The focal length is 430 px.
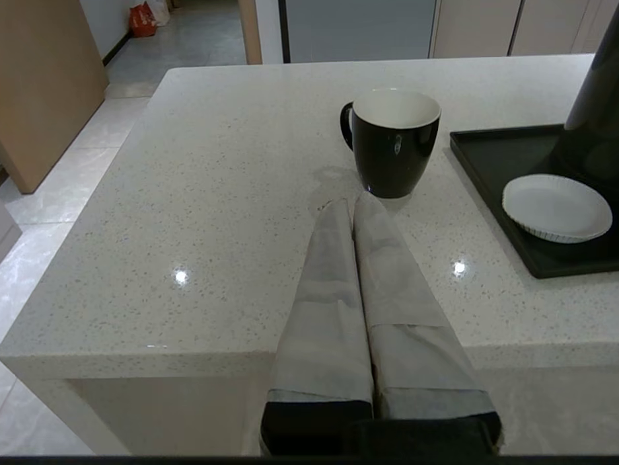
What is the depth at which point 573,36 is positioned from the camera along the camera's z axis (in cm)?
189.2

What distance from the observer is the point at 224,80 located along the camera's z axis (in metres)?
0.739

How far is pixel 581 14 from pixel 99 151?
2.324 meters

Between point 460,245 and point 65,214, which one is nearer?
point 460,245

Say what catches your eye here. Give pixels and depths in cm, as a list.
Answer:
- black tray (483, 165): 51.3 cm
- white saucer (557, 208): 44.9 cm
- black cup (396, 143): 41.8 cm

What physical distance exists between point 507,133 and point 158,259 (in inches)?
17.97

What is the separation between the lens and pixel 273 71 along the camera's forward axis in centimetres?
76.8

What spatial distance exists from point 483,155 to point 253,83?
400 mm

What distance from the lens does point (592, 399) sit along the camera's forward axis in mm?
1124

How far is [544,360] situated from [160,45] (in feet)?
12.156

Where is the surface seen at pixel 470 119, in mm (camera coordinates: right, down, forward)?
(230, -161, 612)

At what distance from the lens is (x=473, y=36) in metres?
1.852

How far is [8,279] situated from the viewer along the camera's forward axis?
4.969 ft

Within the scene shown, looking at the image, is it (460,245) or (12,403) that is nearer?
(460,245)

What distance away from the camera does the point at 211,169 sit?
1.754 feet

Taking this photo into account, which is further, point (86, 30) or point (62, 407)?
point (86, 30)

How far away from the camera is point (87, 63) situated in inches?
98.72

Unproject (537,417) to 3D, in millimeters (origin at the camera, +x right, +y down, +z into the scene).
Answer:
(595, 482, 1101)
